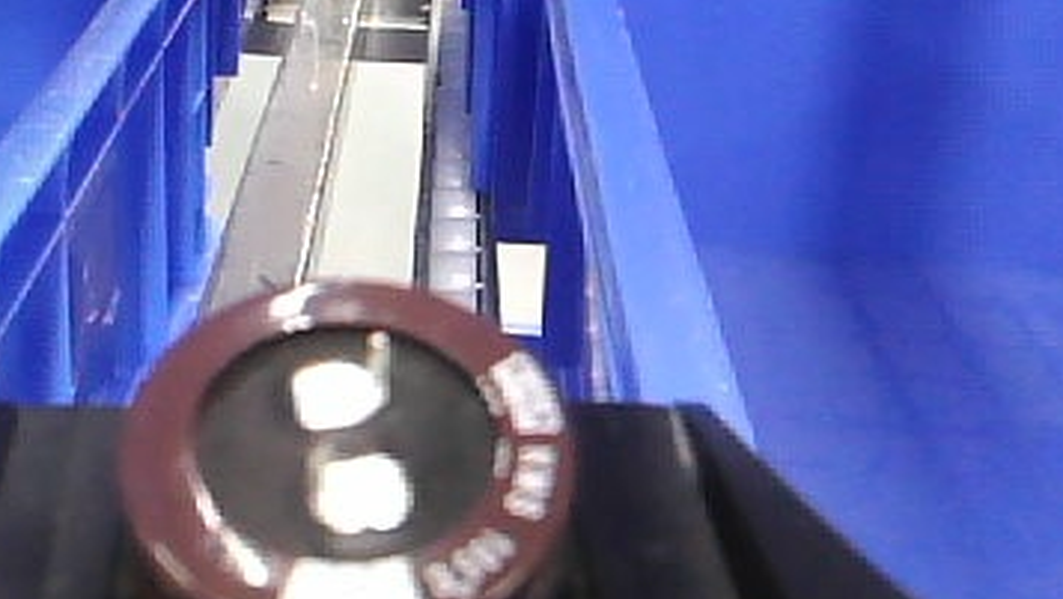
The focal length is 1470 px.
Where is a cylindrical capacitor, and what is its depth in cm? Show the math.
Position in the image: (346, 469)
Endpoints: (141, 578), (555, 578)
Span in the image = 555 - 141 = 414 px
Actual span ≈ 2.5 cm
Depth = focal length · actual span / span in the image = 1470 · 2.5 / 414 = 8.9 cm
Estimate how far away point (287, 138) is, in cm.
69.5
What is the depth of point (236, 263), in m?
0.579
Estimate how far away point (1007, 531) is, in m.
0.471
